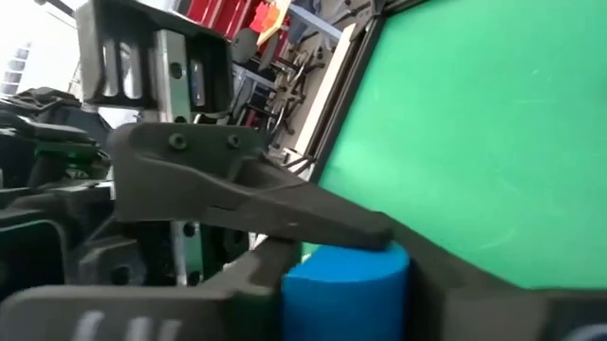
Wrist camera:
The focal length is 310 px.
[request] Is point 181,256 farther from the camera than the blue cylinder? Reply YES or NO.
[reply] YES
